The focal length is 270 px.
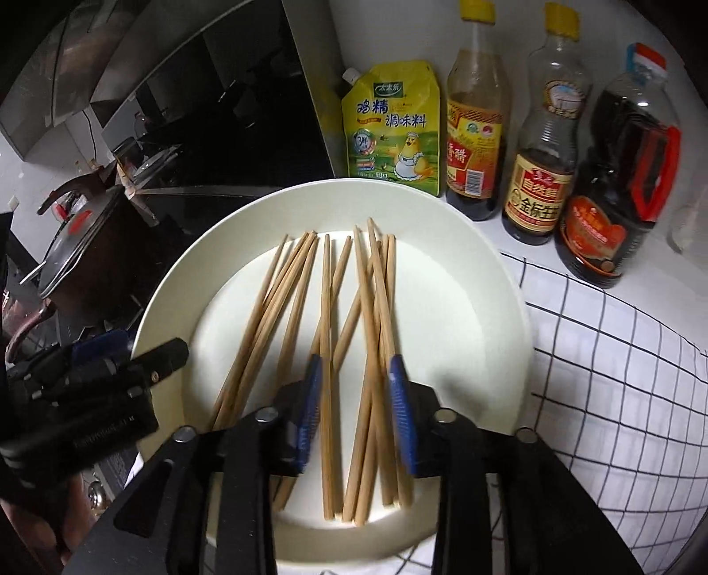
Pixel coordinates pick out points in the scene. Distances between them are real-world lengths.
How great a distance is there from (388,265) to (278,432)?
180mm

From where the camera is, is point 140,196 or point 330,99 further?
point 140,196

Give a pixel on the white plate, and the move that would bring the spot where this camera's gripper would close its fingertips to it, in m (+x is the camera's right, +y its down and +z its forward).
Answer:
[487,274], offset (0.087, -0.055, 0.038)

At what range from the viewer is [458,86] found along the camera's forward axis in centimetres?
17.5

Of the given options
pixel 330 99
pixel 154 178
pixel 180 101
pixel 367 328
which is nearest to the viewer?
pixel 367 328

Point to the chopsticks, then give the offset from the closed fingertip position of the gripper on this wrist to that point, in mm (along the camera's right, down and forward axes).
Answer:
(325,336), offset (-24, -10, 74)

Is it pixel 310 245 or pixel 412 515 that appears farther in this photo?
pixel 310 245

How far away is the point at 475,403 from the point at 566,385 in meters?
0.10

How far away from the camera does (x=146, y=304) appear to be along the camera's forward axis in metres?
0.24

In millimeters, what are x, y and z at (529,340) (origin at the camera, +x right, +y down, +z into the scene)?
(92, 20, 121)

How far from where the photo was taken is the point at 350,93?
0.26 m

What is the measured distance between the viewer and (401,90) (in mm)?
242

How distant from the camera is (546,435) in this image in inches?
6.00

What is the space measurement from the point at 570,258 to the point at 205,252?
1.218ft

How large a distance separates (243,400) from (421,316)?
15.3cm

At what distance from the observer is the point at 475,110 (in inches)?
6.91

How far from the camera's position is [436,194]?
0.31 meters

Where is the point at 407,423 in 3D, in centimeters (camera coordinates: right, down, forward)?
(1.7, 3.9, 8.0)

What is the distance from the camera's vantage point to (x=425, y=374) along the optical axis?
0.589ft
